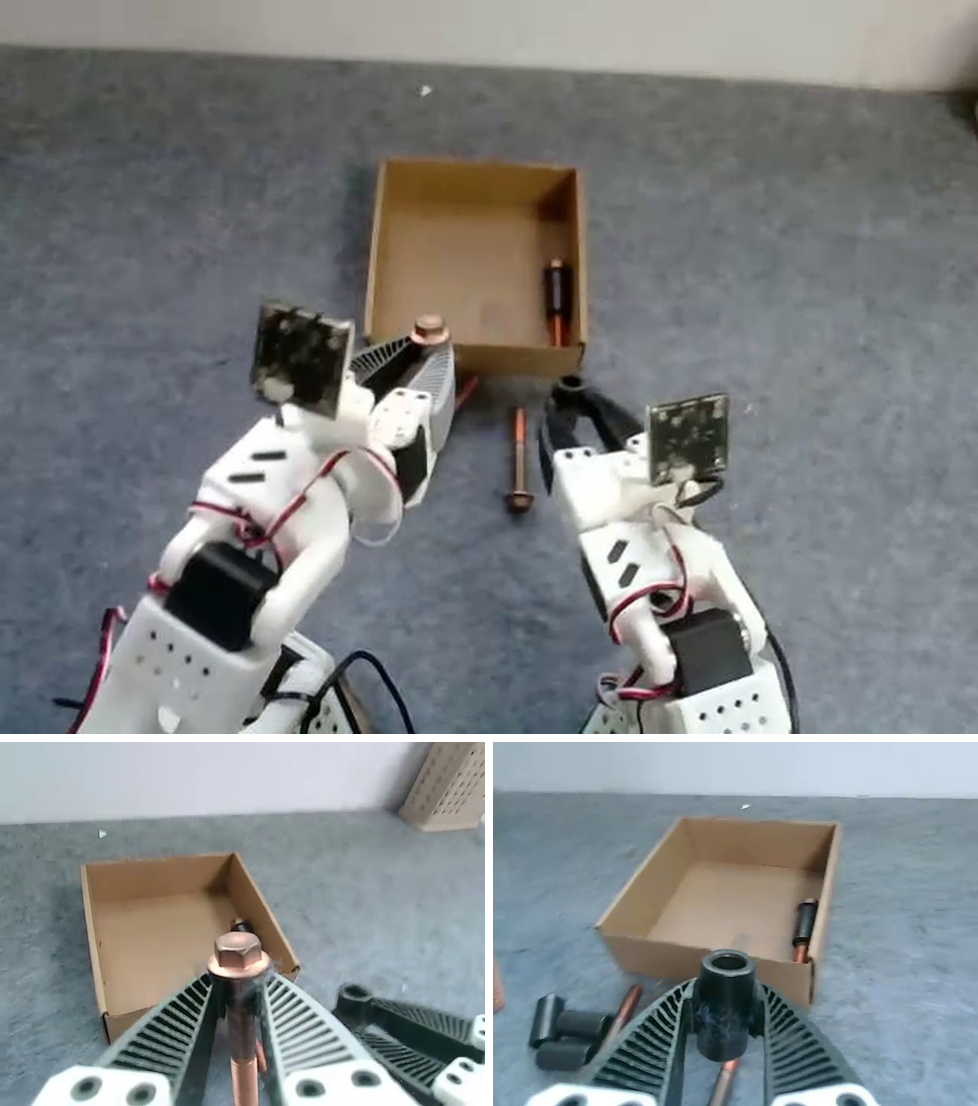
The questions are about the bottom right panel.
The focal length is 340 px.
### What's the distance to the sleeve at (726, 1000) from the camera position? [meters]
0.108 m

### Not the length, the width: how wide is the sleeve at (726, 1000)? [meters]
0.021 m

### I'm curious how long the sleeve at (726, 1000) is. [meters]
0.038 m

